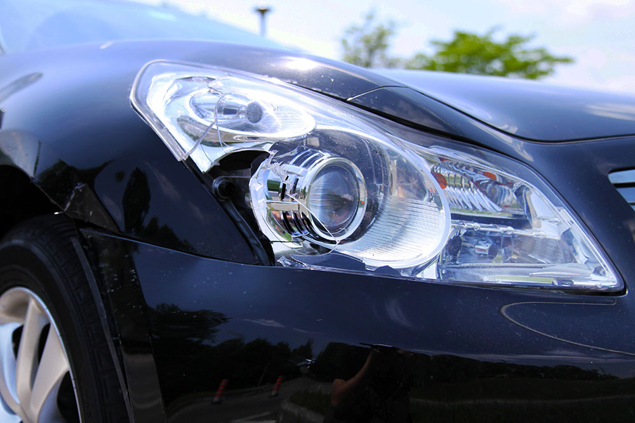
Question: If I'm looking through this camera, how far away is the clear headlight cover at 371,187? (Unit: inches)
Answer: 40.6 inches

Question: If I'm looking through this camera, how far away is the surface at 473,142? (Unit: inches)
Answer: 41.1 inches

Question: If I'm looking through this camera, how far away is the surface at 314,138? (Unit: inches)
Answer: 40.7 inches

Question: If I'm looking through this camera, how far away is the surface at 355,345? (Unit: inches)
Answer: 39.4 inches

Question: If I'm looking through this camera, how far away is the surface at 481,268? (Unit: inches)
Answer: 40.2 inches

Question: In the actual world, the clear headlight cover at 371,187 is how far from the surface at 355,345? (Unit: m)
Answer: 0.185 metres

